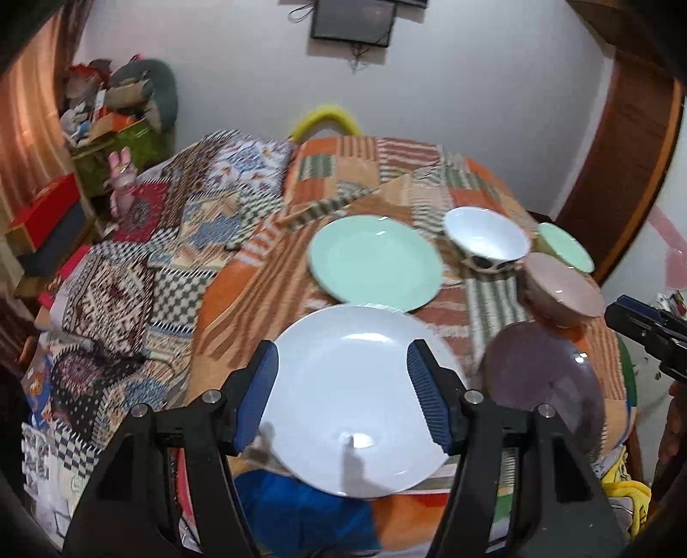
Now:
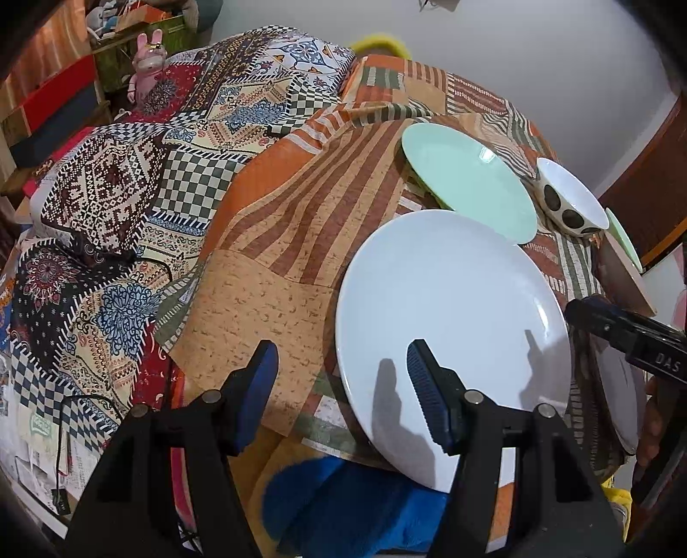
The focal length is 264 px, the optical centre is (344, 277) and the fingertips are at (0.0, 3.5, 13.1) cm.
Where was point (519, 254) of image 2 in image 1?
[405, 323]
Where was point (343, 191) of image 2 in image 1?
[269, 304]
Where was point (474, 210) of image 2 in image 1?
[369, 293]
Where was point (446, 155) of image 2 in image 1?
[353, 246]
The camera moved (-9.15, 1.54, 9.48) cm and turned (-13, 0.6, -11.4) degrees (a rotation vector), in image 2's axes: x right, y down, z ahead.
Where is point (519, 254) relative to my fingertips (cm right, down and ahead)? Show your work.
Same point in image 1: (405, 323)
Lens distortion: too large to triangulate
Depth by eye ~ 18.8 cm
Right of the camera ~ 14.8 cm
Down from the camera ~ -1.9 cm
Offset = (right, down, depth) - fingertips = (14.8, -1.9, 18.8) - (0.0, 3.5, 13.1) = (14.8, -5.4, 5.7) cm
Would closing now pinch that exact spot? no
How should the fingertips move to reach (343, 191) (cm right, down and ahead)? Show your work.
Same point in image 1: (269, 304)
Lens distortion: small
Without the rotation = (269, 304) rotated by (13, -0.6, 11.4) degrees = (267, 228)
Disparity in x = 267 - 343 = -76 px
Pixels from centre = 267 - 344 = -77 px
Depth = (focal length * move right - pixels from centre * move ahead) / disparity = (264 * (-9.15) - (-77) * 9.48) / (-76) = (-2415.6 - (-729.96)) / (-76) = -1685.64 / (-76) = 22.2 cm
Right of the camera ~ -0.1 cm
Down from the camera ~ -7.5 cm
Offset = (right, down, depth) - fingertips = (-0.1, -7.5, 22.2) - (0.0, 3.5, 13.1) = (-0.1, -11.0, 9.1) cm
Would closing now pinch that exact spot? no
